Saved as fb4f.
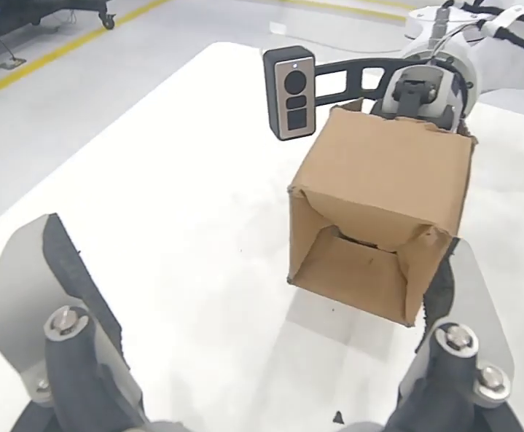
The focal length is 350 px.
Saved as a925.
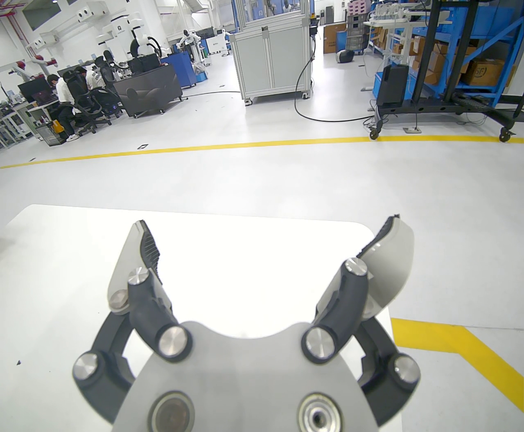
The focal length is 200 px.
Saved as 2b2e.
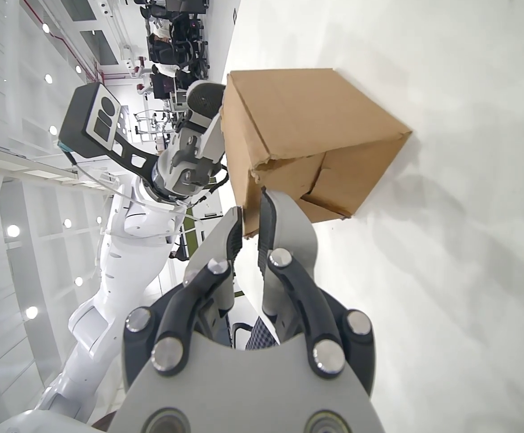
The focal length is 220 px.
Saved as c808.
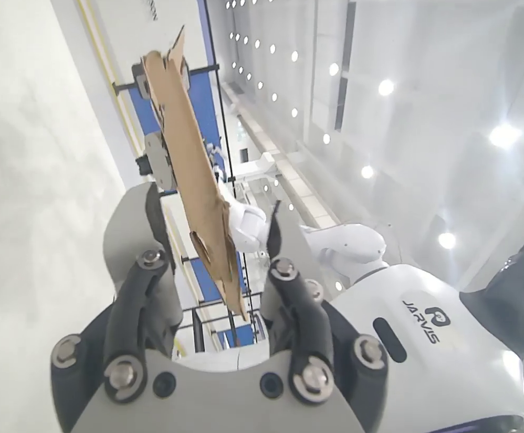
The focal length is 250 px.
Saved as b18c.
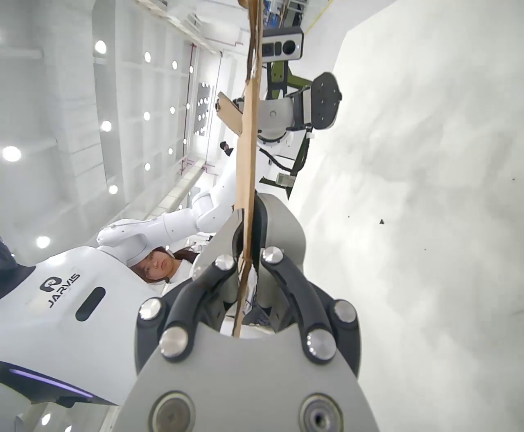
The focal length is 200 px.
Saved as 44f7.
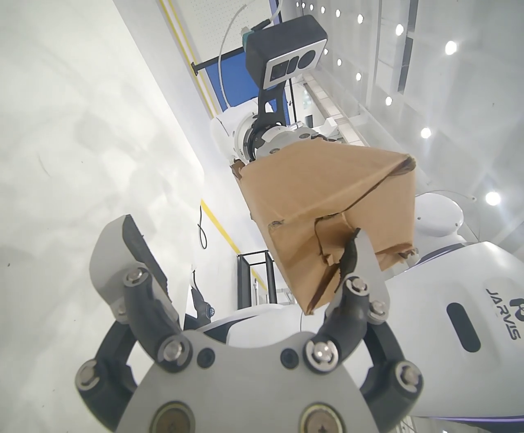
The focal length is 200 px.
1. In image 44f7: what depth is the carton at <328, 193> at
3.9 inches
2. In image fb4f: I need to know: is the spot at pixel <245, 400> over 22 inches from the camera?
No
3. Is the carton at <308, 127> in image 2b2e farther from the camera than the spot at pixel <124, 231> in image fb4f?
No
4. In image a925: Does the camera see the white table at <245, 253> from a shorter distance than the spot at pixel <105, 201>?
Yes
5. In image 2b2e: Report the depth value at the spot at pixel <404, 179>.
4.7 inches
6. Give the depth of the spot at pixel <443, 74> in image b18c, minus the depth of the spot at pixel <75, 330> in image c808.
-3.8 inches
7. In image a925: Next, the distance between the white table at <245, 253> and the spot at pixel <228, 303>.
3.3 inches
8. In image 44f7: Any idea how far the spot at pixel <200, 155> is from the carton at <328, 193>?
88.1 inches
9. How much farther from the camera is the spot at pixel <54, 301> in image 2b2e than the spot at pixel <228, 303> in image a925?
143.6 inches
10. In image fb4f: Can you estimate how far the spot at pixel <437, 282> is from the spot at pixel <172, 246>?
9.6 inches
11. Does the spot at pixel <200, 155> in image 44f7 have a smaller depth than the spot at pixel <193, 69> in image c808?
Yes
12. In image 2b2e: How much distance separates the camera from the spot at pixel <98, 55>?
178.0 inches
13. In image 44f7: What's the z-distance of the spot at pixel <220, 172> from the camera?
104.1 inches
